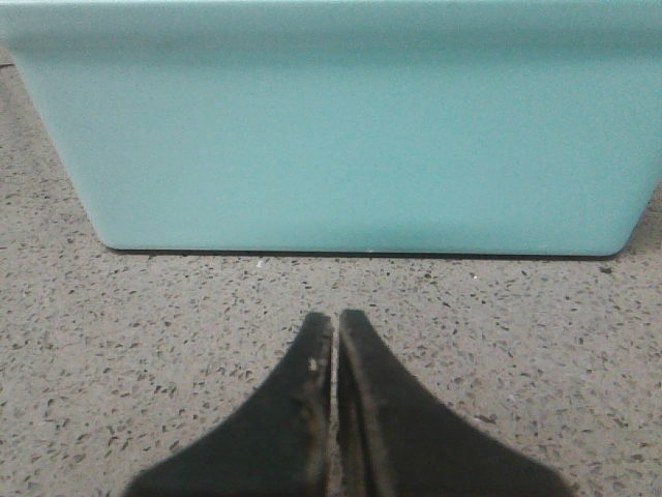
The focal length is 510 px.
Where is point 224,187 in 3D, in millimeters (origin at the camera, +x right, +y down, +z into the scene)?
(-41, -15, 197)

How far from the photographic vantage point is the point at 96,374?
180 mm

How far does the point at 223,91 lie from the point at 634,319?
0.172 metres

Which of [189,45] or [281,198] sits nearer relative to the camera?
[189,45]

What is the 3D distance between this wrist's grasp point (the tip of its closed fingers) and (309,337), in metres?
0.023

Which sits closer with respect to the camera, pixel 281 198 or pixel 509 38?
pixel 509 38

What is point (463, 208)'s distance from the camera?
0.200m

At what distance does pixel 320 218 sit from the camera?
207mm

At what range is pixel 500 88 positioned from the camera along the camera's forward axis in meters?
0.165

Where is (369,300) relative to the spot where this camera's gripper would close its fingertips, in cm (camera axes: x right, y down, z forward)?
(1.6, -0.4, 8.9)

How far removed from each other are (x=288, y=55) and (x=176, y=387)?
11.6 centimetres

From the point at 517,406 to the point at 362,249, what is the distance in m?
0.086

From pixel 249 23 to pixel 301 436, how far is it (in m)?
0.126

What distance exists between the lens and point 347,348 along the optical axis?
0.305 ft

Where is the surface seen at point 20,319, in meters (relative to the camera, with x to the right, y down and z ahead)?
(-0.121, 0.035, 0.200)

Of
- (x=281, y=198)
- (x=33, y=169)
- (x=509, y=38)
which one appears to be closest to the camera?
(x=509, y=38)

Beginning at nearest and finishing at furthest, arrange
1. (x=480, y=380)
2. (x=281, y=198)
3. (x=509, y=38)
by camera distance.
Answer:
(x=509, y=38)
(x=480, y=380)
(x=281, y=198)

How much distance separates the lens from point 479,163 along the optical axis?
185 mm

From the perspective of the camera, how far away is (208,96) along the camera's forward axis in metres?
0.171

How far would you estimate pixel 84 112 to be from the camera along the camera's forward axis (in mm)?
175

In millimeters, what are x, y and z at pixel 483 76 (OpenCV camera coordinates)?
(48, -48, 162)

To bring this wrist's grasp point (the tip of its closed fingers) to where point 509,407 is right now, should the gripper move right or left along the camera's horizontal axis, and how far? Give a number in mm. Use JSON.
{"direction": "right", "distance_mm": 58}

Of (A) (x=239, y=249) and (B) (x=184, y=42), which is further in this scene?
(A) (x=239, y=249)

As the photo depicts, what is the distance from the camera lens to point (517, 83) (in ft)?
0.537

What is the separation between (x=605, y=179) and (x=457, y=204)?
2.06 inches

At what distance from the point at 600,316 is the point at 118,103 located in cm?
19.1

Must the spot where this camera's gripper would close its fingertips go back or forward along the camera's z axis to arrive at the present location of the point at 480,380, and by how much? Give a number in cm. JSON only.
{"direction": "forward", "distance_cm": 5.9}
